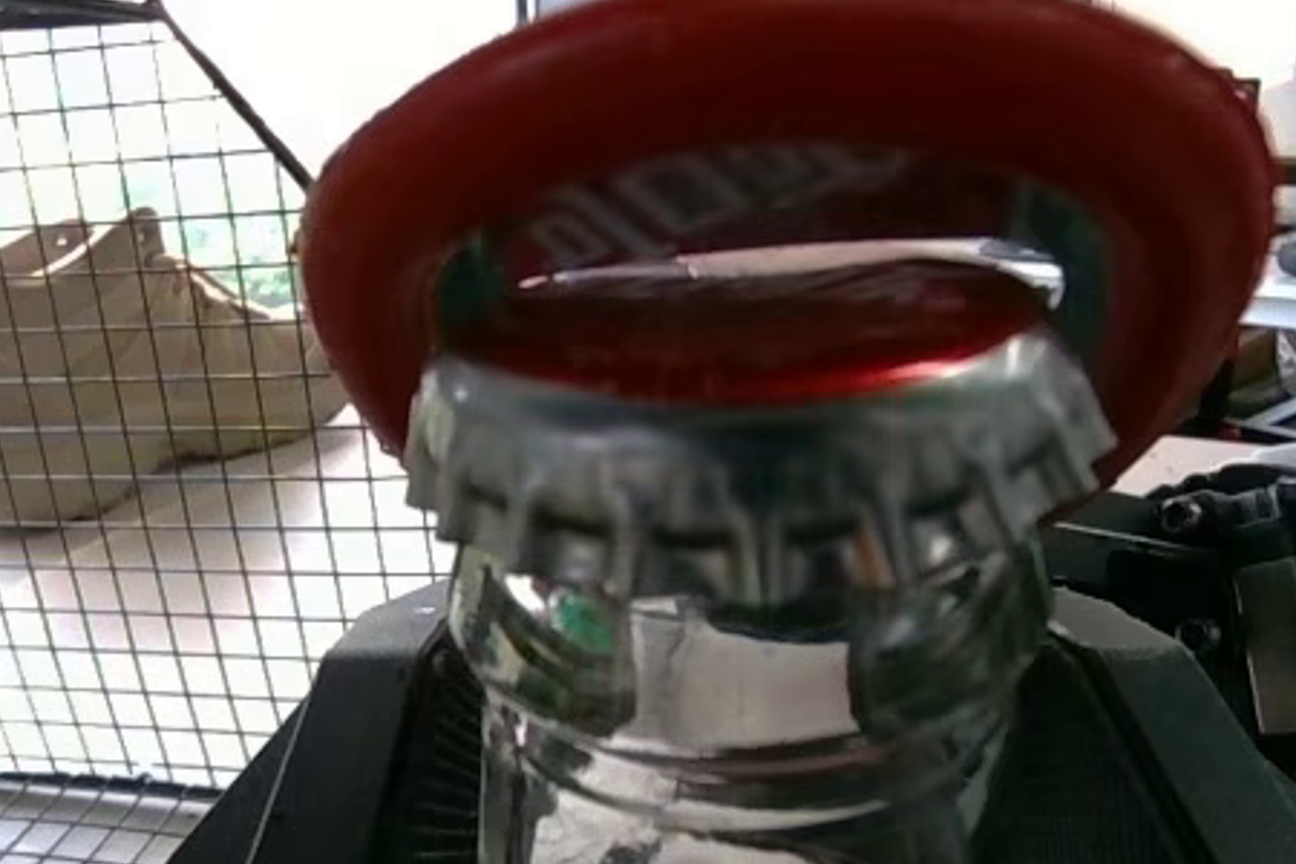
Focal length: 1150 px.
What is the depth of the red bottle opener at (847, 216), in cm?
6.0
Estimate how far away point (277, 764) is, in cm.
6.9
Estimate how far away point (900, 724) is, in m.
0.069
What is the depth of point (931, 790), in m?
0.070
